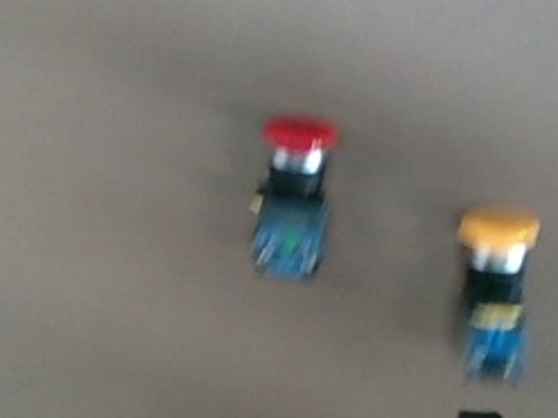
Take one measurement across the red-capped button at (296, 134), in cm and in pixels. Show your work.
Physical size ≈ 3.6 cm
Opposite edges: (265, 134), (337, 134)
Size in the image = 337 - 265 = 72 px
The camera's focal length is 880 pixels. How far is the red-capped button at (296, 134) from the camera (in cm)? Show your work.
Depth = focal length * physical size / size in the image = 880 * 3.6 / 72 = 44.0 cm
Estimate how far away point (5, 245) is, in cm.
49.8
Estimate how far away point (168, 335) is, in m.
0.495
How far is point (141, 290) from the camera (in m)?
0.493
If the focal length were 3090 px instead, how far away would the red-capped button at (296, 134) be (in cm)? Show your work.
Depth = focal length * physical size / size in the image = 3090 * 3.6 / 72 = 154.5 cm
